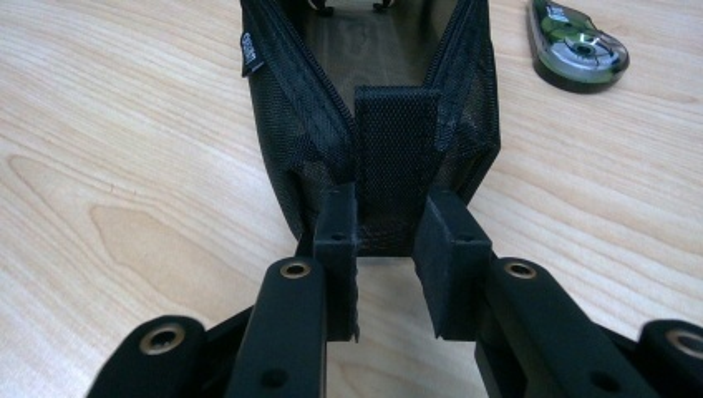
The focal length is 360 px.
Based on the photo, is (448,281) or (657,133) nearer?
(448,281)

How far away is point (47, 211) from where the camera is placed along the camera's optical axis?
0.157 meters

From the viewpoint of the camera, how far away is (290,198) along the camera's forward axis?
0.099m

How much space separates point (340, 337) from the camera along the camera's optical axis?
0.080 meters

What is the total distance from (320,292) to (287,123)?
4.8cm

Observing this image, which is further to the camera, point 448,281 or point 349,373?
point 349,373

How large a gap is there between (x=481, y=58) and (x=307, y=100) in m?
0.050

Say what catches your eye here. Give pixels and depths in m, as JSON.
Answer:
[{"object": "pouch", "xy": [290, 125], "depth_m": 0.094}]

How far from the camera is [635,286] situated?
0.141m

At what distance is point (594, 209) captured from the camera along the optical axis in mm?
162

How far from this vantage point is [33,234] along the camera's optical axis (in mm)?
150

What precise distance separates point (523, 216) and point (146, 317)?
157 mm

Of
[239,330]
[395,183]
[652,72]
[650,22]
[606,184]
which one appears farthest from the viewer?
[650,22]

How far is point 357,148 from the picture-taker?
8.6cm

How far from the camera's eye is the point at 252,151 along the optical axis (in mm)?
179

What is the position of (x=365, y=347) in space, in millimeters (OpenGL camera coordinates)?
(5, -52, -126)

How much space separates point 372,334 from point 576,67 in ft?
0.604

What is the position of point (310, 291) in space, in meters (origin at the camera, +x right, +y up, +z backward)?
(-0.007, -0.017, -0.065)
